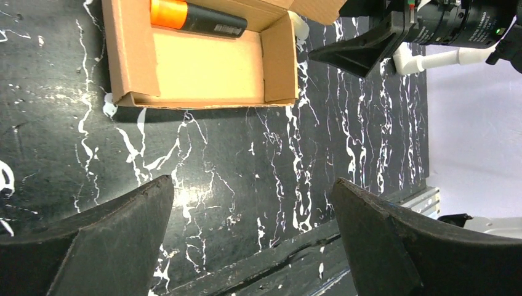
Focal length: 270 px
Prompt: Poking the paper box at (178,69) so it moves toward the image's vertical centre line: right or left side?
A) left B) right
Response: A) left

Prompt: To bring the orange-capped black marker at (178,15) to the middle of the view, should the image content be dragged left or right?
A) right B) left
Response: A) right

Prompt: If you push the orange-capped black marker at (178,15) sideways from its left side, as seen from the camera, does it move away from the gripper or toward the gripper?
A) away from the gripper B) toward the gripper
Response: B) toward the gripper

